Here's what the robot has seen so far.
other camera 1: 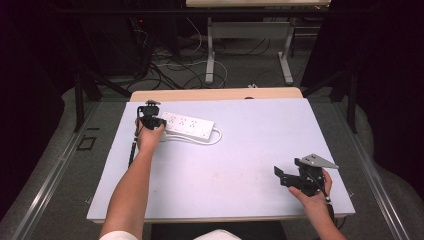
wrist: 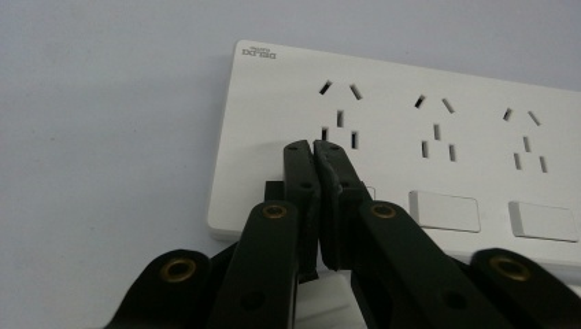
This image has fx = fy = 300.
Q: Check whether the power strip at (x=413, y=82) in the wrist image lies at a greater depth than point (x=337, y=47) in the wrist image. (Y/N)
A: N
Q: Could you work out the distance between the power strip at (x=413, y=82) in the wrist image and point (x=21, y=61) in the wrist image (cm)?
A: 18.7
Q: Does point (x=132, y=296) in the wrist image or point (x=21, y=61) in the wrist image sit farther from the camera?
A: point (x=21, y=61) in the wrist image
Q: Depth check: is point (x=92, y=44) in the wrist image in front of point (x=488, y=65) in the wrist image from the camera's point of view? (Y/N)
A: Y
